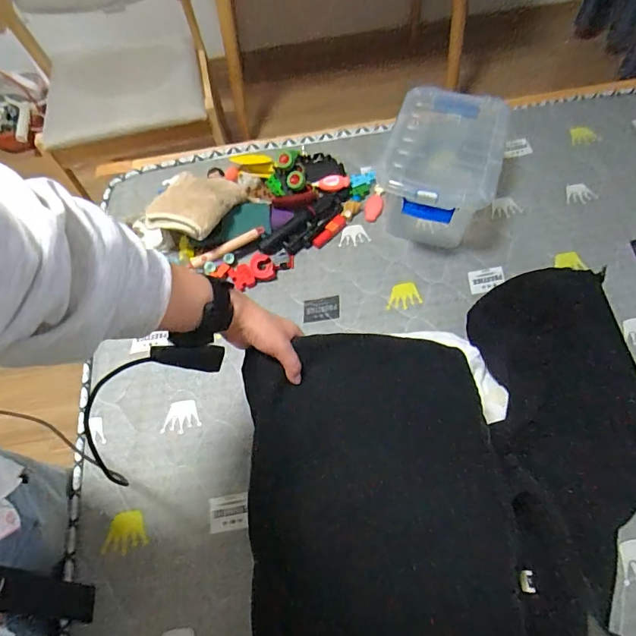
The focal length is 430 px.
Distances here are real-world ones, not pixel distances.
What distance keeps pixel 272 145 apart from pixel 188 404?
622 millimetres

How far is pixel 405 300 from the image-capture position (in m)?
0.79

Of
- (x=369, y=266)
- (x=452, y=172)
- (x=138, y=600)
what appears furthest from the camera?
(x=369, y=266)

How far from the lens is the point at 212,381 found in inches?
29.23

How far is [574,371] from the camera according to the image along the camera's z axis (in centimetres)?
64.1

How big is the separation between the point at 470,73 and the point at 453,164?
1.56 m

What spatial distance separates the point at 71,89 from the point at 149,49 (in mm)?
464

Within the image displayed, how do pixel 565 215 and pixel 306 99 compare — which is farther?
pixel 306 99

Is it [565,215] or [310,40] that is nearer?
[565,215]

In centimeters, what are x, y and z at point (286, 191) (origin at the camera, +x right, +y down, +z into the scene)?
(-6.4, -25.7, 87.8)

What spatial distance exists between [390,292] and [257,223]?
0.957 feet

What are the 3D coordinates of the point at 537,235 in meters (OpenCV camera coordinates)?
(0.423, -0.159, 0.831)

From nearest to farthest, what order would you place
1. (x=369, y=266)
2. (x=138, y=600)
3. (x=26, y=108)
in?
(x=138, y=600)
(x=369, y=266)
(x=26, y=108)

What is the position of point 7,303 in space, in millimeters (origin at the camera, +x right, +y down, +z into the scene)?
(-173, -8, 241)

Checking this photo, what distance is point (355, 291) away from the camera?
0.81m

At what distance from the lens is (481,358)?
69.2 centimetres

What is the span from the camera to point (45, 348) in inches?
11.94

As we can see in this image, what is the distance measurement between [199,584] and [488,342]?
57.1 centimetres

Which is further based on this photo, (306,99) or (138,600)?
(306,99)

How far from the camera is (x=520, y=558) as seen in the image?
48.2 centimetres

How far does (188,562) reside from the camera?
0.62 metres

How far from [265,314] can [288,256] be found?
0.40 m

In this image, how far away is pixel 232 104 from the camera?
5.691ft
